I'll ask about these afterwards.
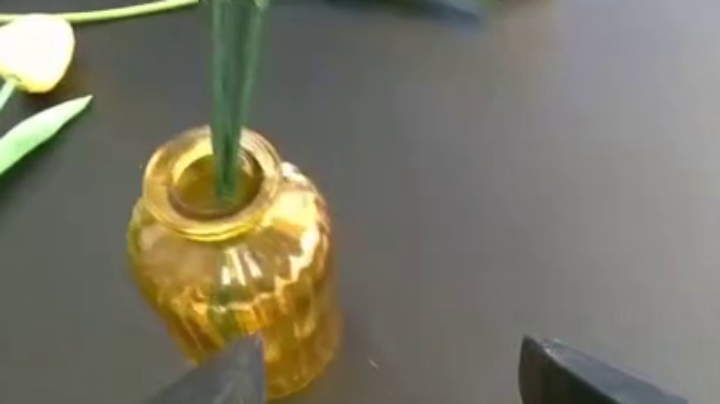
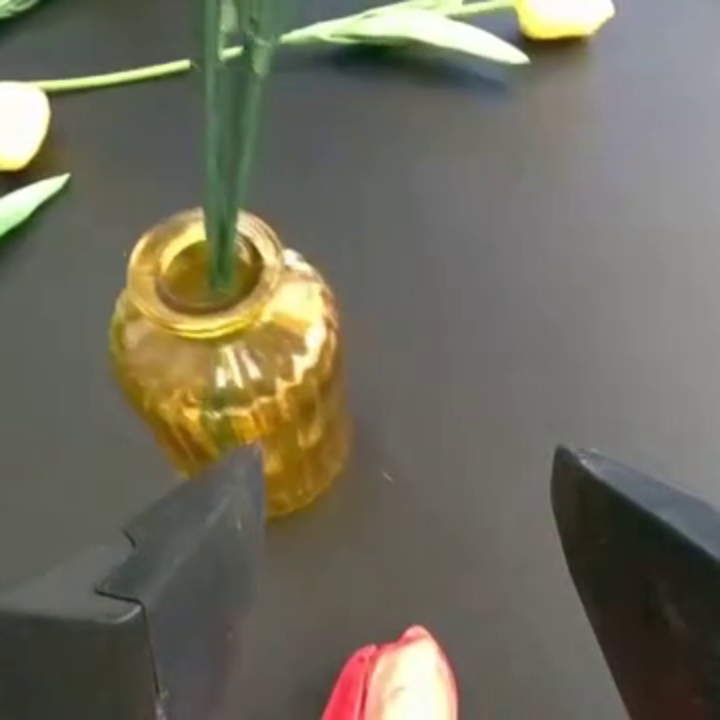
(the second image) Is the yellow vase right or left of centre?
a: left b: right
a
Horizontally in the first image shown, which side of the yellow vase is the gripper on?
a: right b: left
a
